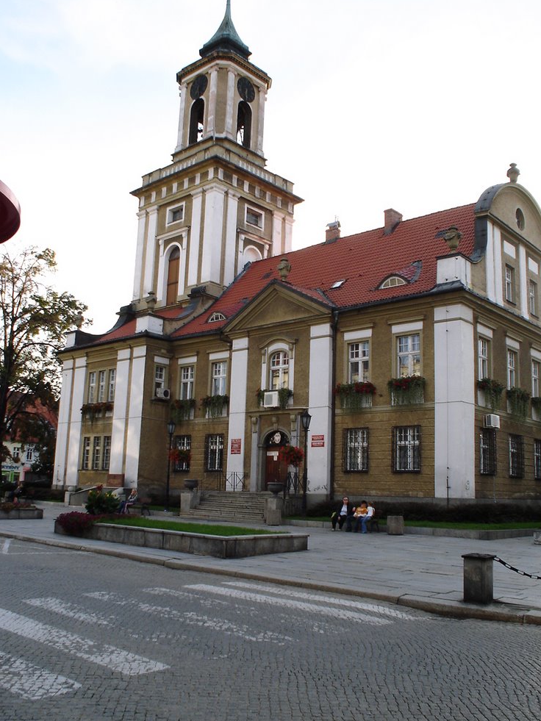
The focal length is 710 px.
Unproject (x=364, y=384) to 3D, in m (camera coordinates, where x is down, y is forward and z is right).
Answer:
(1.02, 29.60, 3.95)

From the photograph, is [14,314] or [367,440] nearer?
[367,440]

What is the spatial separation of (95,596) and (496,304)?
76.5 feet

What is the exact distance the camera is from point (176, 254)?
4504 cm

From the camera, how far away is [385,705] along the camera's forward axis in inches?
232

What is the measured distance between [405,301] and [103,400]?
20589 millimetres

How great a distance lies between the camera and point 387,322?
1173 inches

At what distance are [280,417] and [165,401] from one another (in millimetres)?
8739

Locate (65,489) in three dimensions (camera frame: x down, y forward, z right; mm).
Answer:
(7722, 42413, -12331)

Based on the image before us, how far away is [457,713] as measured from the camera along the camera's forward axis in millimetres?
5774

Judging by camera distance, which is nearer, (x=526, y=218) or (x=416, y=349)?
(x=416, y=349)

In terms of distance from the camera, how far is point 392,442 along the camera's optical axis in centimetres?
2853

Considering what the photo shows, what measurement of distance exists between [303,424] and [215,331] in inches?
385

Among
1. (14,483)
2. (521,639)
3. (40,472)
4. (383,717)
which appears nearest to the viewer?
(383,717)

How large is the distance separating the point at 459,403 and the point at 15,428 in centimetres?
3276

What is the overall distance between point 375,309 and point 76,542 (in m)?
16.6

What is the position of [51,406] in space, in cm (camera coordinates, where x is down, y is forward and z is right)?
(315, 4804, -1492)

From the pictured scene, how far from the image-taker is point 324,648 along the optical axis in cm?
784

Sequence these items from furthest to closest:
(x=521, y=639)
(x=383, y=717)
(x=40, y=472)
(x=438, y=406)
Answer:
(x=40, y=472), (x=438, y=406), (x=521, y=639), (x=383, y=717)

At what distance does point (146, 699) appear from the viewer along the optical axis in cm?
586

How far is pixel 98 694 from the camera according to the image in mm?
5975

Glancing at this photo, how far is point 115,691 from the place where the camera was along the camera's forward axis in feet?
19.9

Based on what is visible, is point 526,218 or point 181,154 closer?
point 526,218
